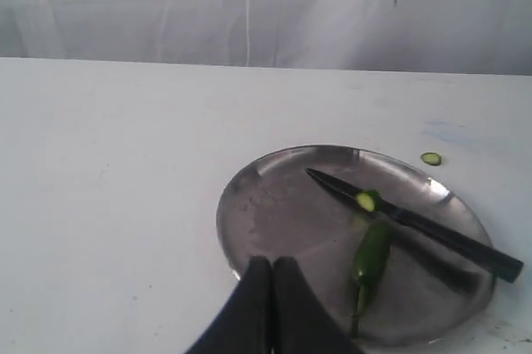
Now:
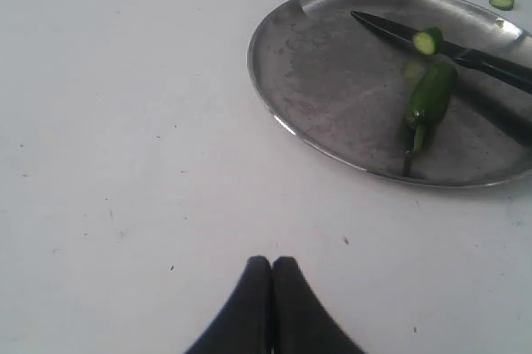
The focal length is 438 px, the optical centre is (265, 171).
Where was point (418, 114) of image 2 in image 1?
[361, 274]
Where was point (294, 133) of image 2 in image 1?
hidden
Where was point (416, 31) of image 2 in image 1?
[358, 191]
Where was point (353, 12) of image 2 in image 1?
[306, 169]
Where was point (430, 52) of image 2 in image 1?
[371, 209]
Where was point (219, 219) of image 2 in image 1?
out of view
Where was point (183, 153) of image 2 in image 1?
[155, 317]
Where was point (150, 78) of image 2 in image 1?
[128, 238]
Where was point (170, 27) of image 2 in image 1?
[147, 185]
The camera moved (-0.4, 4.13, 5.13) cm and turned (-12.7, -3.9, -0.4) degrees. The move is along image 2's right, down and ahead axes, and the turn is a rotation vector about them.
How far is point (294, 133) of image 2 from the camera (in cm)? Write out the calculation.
Same point in image 1: hidden, so can't triangulate
Estimated depth ≈ 28.8 cm
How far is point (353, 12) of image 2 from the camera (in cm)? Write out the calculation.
Same point in image 1: (306, 169)
Lens distortion: small
Corrected for the turn = (306, 169) rotated by (12.7, 3.9, 0.4) degrees = (338, 70)
Disparity in y = 70 − 12 = 58 px
Pixels from centre = 70 − 171 = -101 px
Depth = (focal length × move down − pixels from centre × move ahead) / disparity = (438 × 4.13 − (-101) × 5.13) / 58 = (1808.94 − (-518.13)) / 58 = 2327.07 / 58 = 40.1 cm
